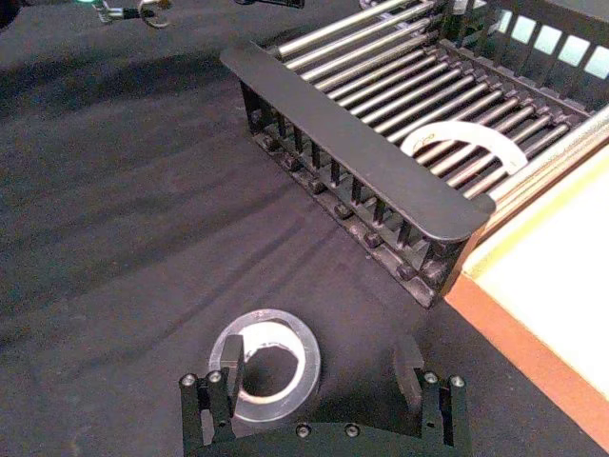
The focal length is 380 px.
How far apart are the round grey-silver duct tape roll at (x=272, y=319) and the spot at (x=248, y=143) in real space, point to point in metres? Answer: ~0.186 m.
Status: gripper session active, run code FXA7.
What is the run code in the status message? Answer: The run code is FXA7.
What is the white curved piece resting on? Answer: A rack of metal rollers
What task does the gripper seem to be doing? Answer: It seems to be about to pick up a roll of tape from the dark cloth.
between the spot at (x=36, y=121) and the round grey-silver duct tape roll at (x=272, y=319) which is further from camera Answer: The spot at (x=36, y=121).
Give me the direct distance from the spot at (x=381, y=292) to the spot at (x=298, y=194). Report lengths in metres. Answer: ~0.105 m.
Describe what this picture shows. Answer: A black gripper is over a roll of tape on a dark cloth, near a black-framed rack of metal rollers with a white curved piece on it and a pale board beside it.
